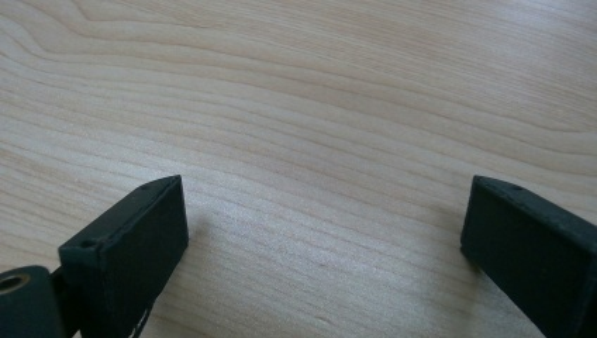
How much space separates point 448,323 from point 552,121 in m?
0.095

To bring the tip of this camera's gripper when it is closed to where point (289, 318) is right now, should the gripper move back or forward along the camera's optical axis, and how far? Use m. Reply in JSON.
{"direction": "back", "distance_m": 0.021}

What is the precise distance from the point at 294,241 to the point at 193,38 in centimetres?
10.5

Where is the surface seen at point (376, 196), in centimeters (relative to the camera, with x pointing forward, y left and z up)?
(10.9, -2.8, -1.0)

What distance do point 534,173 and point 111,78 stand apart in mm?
175

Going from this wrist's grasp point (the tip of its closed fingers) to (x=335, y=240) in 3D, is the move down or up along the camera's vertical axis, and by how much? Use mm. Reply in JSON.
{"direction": "down", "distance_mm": 17}

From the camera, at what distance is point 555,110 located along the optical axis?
0.416ft

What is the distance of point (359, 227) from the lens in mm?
104

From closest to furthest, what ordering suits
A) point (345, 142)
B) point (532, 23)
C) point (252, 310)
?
point (252, 310)
point (345, 142)
point (532, 23)

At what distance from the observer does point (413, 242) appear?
0.333ft

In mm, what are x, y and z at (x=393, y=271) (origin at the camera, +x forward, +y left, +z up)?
(97, -31, -33)

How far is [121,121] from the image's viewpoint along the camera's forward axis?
12.1 centimetres

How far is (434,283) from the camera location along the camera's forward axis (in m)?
0.096

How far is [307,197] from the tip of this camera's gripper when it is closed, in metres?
0.008

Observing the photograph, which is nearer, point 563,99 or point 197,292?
point 197,292

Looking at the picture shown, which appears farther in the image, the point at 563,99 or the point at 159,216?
the point at 563,99

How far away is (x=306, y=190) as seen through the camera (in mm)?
109

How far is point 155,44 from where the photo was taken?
0.140m

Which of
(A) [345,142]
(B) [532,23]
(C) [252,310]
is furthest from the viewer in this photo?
(B) [532,23]

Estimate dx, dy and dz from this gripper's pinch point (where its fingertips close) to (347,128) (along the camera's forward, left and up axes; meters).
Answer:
(0.008, -0.010, 0.022)

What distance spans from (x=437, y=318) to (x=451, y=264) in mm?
18

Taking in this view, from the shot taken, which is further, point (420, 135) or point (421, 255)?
point (420, 135)

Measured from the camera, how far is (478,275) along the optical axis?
97 mm

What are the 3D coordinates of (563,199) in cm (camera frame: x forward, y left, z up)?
(11.0, -9.6, -1.1)

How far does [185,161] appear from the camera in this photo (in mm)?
113

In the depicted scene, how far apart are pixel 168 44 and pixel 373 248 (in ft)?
0.411

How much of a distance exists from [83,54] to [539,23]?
21.7 cm
